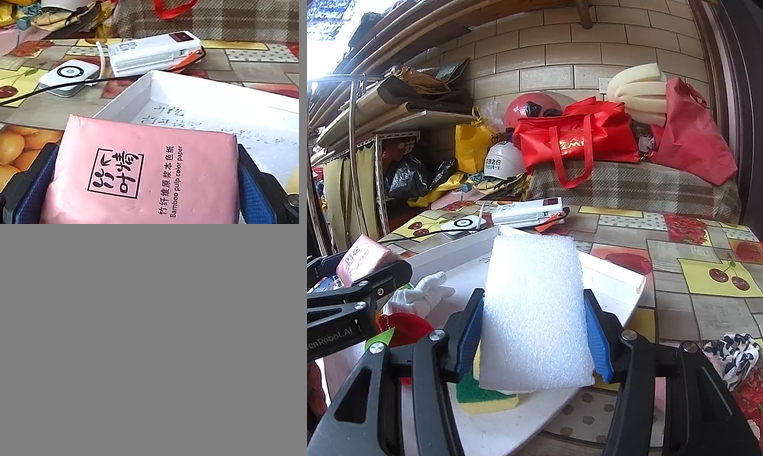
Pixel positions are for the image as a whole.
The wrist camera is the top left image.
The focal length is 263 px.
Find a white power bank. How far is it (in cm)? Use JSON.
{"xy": [152, 54], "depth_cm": 40.7}
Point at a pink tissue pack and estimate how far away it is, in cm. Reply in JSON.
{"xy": [143, 184], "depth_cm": 8.7}
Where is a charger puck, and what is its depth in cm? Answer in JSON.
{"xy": [71, 73], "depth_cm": 38.3}
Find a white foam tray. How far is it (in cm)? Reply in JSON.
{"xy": [232, 99], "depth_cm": 29.8}
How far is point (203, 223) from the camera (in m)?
0.079
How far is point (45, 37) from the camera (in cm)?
71.1
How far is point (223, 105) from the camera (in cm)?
30.3
